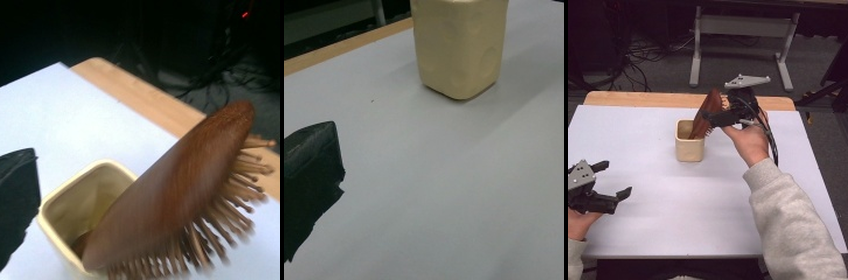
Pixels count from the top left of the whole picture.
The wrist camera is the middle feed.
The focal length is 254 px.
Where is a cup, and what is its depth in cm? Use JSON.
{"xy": [459, 43], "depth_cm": 24.4}
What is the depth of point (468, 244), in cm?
17.8
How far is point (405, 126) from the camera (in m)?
0.271
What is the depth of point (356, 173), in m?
0.226
